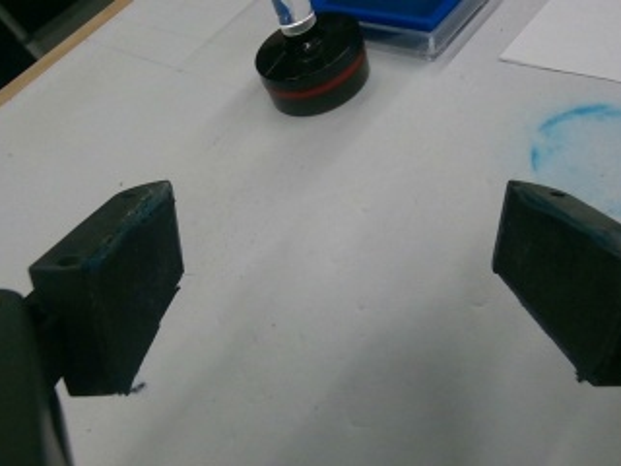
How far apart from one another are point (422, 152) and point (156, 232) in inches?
4.50

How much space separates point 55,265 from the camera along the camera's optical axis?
0.067m

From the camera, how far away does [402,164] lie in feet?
0.552

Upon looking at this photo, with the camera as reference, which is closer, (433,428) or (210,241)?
(433,428)

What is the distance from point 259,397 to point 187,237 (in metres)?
0.081

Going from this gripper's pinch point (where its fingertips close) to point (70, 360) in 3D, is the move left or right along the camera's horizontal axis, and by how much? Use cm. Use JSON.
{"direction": "left", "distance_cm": 4.7}

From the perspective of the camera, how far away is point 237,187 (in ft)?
0.630

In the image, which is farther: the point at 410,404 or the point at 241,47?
the point at 241,47

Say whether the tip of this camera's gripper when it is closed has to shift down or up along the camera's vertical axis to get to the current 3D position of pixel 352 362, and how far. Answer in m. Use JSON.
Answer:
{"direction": "down", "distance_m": 0.044}

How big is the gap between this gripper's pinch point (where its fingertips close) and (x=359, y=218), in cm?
5.4

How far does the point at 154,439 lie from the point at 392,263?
97 mm

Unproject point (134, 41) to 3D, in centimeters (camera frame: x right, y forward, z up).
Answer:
(-13.5, 32.5, 14.7)

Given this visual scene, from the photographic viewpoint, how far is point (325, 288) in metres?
0.148

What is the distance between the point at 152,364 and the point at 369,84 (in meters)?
0.155

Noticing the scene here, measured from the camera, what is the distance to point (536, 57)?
17.7 centimetres

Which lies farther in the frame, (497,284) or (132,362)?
(497,284)

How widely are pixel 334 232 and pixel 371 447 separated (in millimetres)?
75

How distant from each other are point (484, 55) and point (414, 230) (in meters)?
0.098

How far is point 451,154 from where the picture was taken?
0.163 meters

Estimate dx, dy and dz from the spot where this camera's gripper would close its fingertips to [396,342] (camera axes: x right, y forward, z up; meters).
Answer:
(0.020, 0.021, -0.038)

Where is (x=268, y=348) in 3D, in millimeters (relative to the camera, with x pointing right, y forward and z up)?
(-14, 142, -39)

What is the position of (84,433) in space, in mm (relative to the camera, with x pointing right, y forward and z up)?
(-78, 146, -69)

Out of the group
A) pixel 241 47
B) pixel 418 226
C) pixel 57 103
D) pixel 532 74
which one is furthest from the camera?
pixel 57 103

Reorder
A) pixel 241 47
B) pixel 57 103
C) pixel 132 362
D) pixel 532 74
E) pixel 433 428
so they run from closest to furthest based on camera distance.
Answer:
1. pixel 132 362
2. pixel 433 428
3. pixel 532 74
4. pixel 241 47
5. pixel 57 103

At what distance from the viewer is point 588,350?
76 mm

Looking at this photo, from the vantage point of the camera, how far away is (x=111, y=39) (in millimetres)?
344

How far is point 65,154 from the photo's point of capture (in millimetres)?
261
